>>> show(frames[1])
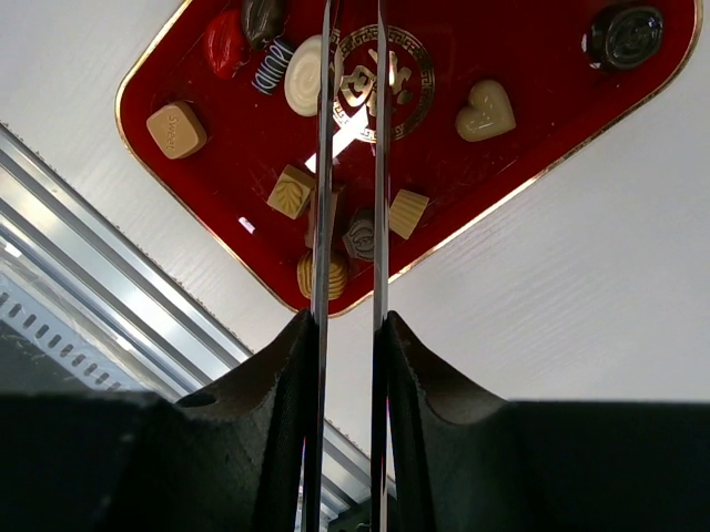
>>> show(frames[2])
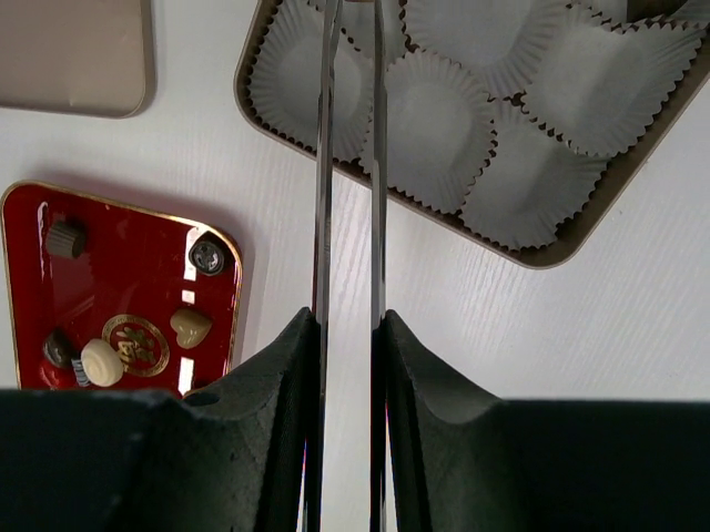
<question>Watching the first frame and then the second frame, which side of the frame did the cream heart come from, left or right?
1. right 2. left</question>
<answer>1.</answer>
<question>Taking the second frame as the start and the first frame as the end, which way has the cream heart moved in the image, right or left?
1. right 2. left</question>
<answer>1.</answer>
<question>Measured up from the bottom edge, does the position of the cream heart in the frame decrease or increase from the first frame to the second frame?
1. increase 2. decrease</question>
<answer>2.</answer>
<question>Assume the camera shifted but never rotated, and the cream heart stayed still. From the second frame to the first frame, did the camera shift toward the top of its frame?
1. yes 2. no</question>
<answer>2.</answer>
